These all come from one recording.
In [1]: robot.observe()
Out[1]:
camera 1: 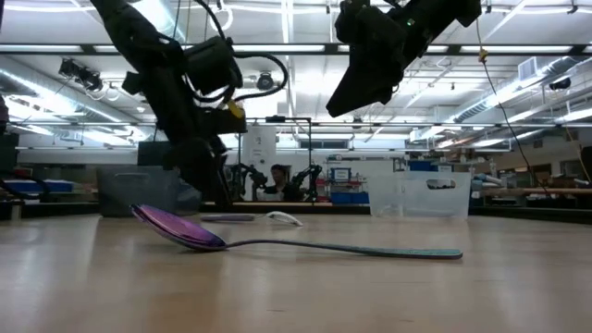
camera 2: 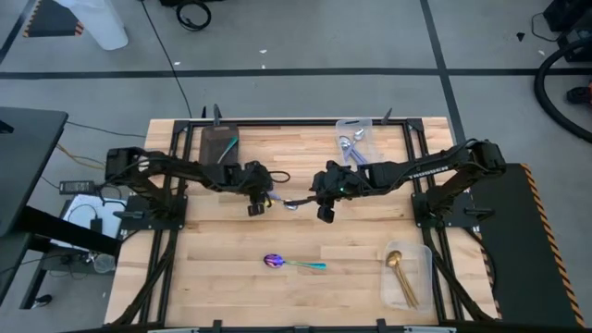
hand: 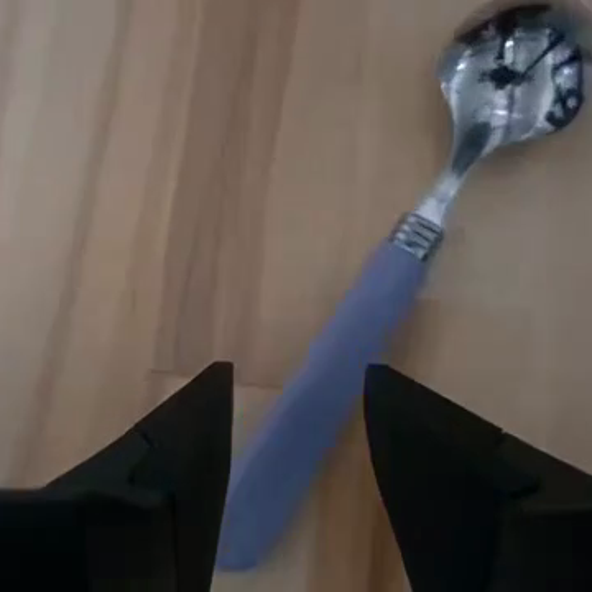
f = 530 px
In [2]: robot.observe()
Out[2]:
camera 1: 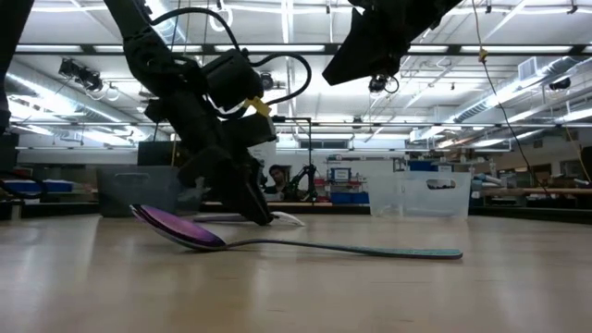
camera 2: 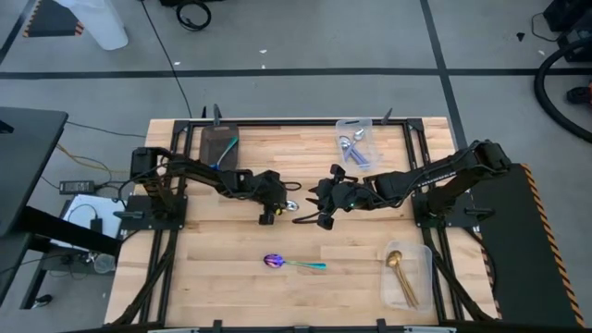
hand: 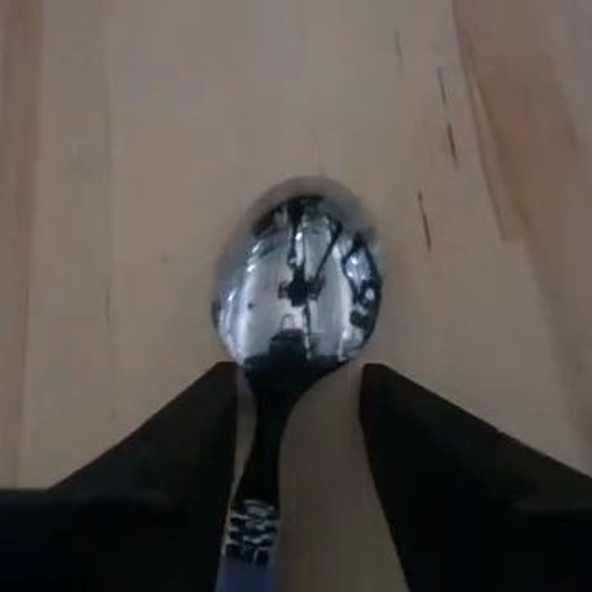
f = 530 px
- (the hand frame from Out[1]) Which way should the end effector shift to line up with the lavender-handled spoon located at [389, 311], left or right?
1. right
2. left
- 1.
